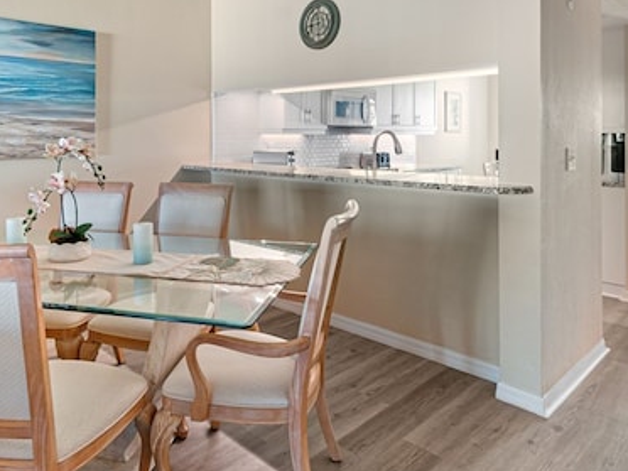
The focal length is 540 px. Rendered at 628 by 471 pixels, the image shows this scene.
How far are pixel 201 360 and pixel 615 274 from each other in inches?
153

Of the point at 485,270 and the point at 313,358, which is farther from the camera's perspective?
the point at 485,270

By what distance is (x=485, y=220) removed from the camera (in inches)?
118

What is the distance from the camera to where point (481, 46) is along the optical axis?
2.77 meters

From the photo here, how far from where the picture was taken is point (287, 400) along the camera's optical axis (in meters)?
1.79

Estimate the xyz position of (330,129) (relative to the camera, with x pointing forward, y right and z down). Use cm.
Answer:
(515, 14, -103)

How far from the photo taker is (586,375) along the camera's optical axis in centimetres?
317

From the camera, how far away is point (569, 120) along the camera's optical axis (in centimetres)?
287

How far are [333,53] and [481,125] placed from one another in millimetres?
4497

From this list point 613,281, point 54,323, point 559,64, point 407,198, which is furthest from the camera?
point 613,281

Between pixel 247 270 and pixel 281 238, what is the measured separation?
6.19 ft

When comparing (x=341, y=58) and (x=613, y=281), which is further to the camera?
(x=613, y=281)

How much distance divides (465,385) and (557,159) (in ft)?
4.08

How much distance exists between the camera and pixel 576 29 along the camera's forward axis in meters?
2.87

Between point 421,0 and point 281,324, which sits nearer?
point 421,0

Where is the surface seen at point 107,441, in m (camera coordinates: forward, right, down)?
(1.56, -0.61, 0.60)

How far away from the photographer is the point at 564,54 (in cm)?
276

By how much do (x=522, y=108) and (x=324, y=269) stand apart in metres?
1.49

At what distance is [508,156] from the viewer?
2729 mm

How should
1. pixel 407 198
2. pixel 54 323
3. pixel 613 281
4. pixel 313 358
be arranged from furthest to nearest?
pixel 613 281 > pixel 407 198 > pixel 54 323 > pixel 313 358

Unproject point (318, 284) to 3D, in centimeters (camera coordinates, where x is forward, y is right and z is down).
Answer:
(174, 1, 15)

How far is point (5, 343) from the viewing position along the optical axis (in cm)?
124

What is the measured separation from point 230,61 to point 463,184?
2.35 m
